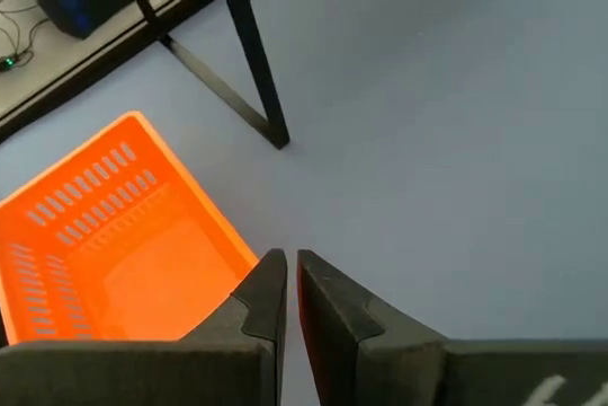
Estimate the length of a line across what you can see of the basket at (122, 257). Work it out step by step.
Physical size ≈ 11.3 cm
Edge pixels: (5, 330), (202, 191)
Apparent size = √((202 − 5)² + (330 − 191)²) = 241 px
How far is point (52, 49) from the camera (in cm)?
225.5
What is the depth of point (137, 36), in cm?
35.5
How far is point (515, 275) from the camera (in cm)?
17.6
